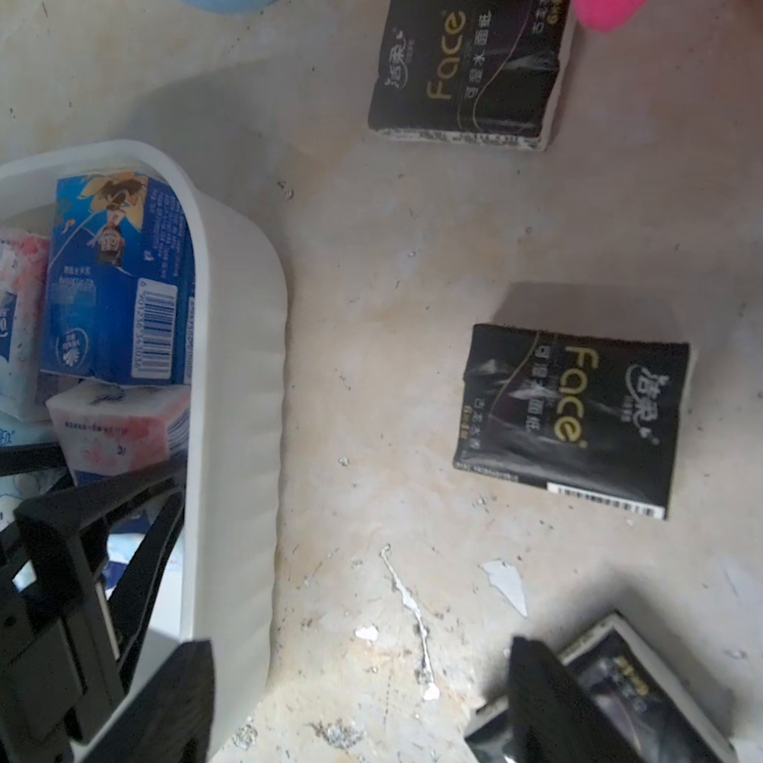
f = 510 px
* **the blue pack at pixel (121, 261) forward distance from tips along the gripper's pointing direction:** 12.1 cm
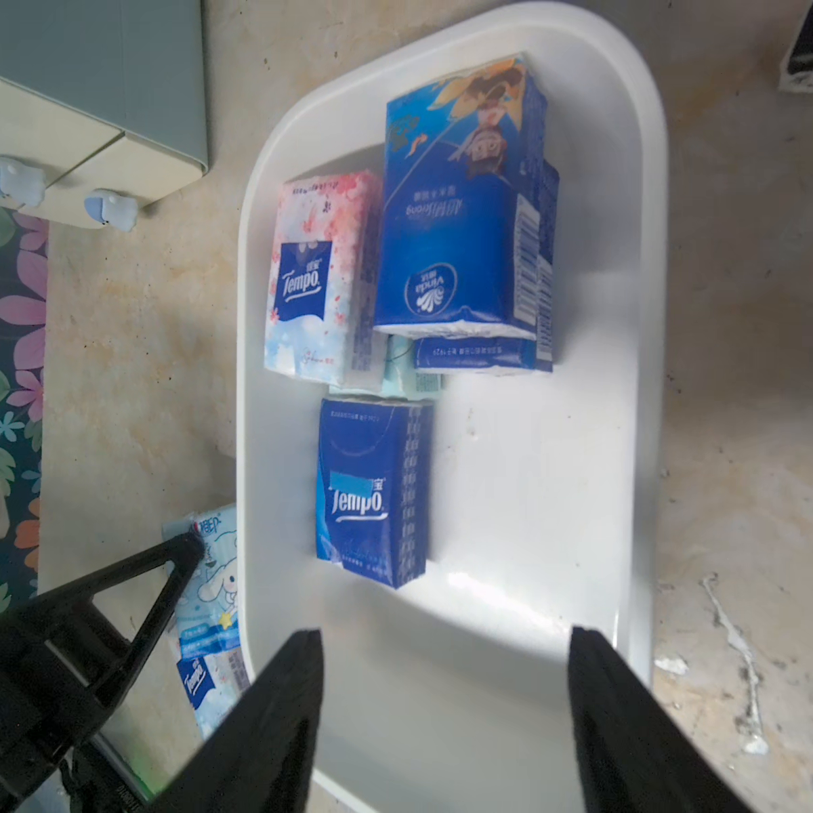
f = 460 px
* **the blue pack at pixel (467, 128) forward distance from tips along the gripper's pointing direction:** 9.5 cm
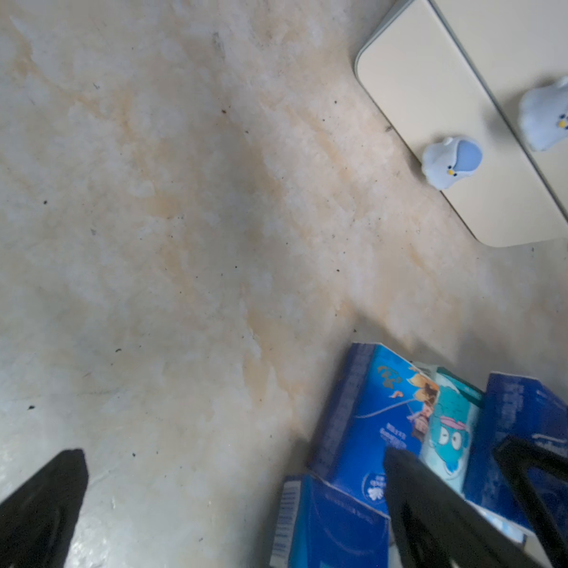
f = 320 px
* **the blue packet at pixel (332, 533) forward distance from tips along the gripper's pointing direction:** 2.1 cm
